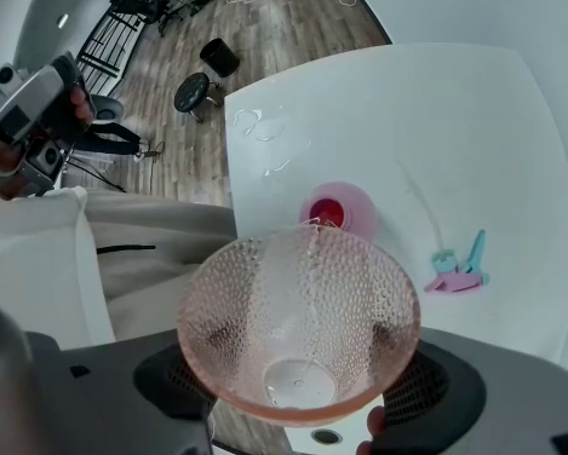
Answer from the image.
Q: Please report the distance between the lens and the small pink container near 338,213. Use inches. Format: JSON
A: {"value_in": 4.3}
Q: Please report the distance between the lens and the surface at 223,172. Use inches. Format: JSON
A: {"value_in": 51.9}
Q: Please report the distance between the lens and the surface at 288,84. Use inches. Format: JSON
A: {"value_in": 11.1}
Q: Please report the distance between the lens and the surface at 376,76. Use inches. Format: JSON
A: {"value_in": 9.0}
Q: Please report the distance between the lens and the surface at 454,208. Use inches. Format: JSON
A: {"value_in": 7.5}
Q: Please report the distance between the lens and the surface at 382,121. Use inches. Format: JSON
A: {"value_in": 9.0}
